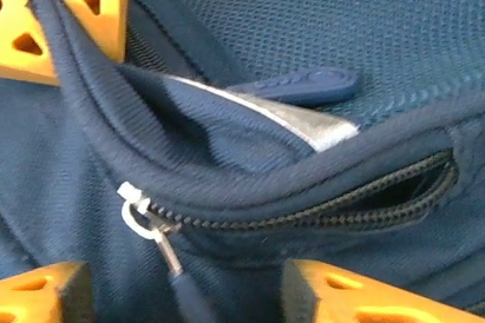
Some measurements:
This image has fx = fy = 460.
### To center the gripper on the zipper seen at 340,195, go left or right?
Pretty sure it's right.

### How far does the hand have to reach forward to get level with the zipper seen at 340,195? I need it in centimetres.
0.7 cm ahead.

